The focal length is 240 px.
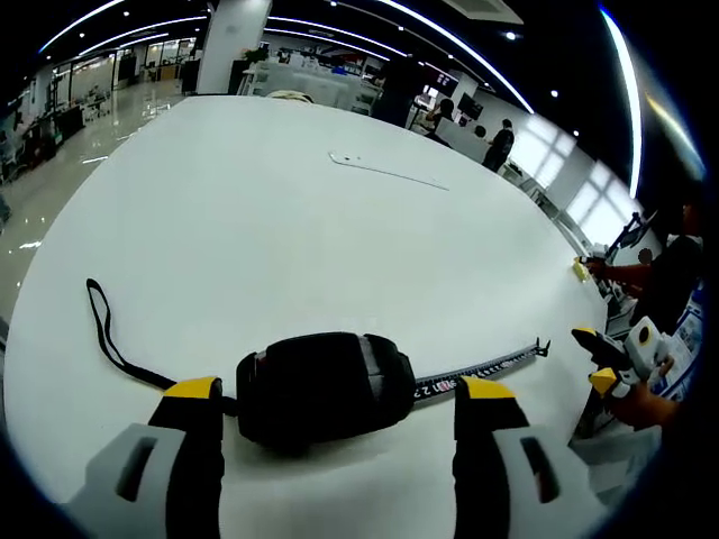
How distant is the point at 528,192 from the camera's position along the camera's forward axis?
4.19 metres

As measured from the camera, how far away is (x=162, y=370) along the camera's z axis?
4.42 inches

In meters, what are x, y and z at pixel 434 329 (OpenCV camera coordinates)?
(0.083, 0.053, 0.214)

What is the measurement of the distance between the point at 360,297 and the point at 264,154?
291mm

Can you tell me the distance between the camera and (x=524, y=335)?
10.18 inches

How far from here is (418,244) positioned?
0.985 feet

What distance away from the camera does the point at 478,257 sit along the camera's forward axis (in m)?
0.34

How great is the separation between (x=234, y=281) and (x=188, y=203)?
0.13 meters

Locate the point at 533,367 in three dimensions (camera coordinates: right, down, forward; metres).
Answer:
(0.246, 0.124, 0.225)

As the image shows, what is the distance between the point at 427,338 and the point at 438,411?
0.07 meters

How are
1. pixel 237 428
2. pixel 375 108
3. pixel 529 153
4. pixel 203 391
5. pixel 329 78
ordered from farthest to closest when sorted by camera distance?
pixel 529 153
pixel 375 108
pixel 329 78
pixel 237 428
pixel 203 391

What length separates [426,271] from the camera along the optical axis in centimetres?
26.8

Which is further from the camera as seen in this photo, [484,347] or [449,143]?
[449,143]

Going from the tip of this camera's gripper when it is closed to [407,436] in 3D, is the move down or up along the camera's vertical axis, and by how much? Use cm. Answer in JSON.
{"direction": "down", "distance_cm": 6.0}

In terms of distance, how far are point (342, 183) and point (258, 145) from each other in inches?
6.92

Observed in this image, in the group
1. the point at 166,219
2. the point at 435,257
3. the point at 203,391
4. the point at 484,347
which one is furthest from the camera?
the point at 435,257

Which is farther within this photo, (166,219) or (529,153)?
(529,153)

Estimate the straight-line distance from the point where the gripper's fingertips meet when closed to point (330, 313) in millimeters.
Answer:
80

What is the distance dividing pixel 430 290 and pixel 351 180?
0.22 m

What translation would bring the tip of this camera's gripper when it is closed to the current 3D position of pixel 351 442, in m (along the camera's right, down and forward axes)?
(-0.002, 0.053, 0.012)

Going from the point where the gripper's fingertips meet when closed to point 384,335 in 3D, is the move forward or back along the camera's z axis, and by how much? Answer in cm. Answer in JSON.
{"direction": "forward", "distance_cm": 7.7}

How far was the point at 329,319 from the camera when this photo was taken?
0.609 ft

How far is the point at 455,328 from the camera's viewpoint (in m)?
0.23

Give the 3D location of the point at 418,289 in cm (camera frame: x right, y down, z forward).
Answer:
(7.4, 1.6, 24.3)

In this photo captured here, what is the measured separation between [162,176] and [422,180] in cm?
49.8

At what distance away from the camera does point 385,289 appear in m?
0.23
